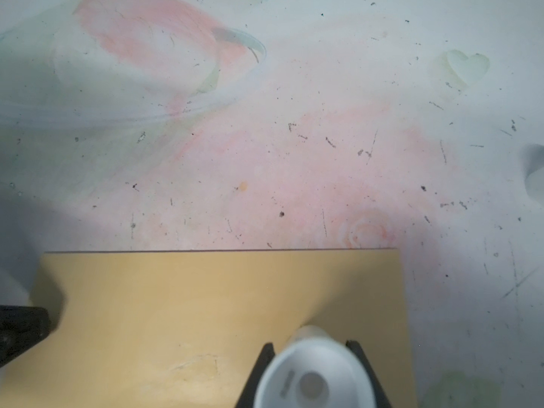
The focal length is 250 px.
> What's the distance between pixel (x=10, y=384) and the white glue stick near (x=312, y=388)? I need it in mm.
179 mm.
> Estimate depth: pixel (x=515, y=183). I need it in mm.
150 mm.
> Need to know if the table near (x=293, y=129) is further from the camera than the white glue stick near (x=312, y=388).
Yep.
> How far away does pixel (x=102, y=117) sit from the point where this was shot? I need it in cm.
21.4 cm.
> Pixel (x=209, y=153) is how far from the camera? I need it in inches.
7.5 in.
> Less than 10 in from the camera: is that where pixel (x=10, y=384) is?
Yep.
